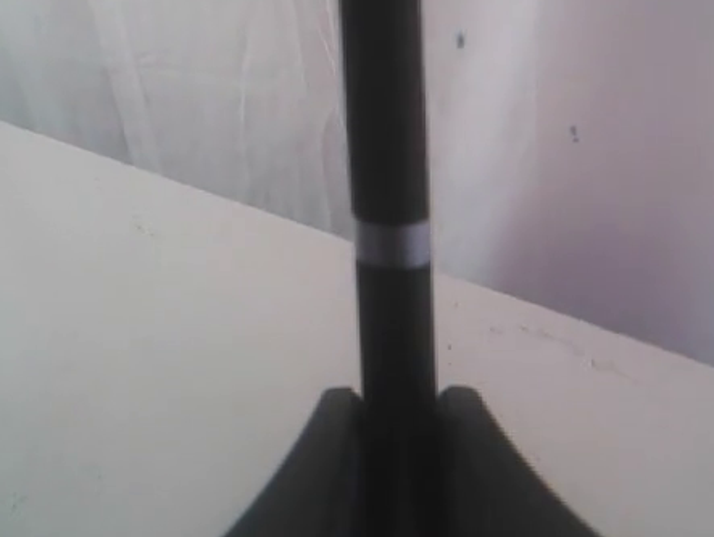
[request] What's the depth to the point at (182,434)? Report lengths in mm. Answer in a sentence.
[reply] In this image, the depth of the point at (182,434) is roughly 469 mm.
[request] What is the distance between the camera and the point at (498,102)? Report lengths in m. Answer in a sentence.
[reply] From the viewpoint of this photo, the point at (498,102) is 0.605 m away.
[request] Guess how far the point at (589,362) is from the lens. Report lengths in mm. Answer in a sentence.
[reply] The range from the camera to the point at (589,362) is 502 mm.
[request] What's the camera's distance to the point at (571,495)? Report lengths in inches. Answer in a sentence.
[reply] Along the camera's viewing axis, the point at (571,495) is 16.1 in out.
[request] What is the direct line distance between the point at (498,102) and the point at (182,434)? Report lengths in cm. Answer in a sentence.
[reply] distance from the point at (498,102) to the point at (182,434) is roughly 33.6 cm
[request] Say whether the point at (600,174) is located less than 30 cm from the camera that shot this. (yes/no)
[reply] No.
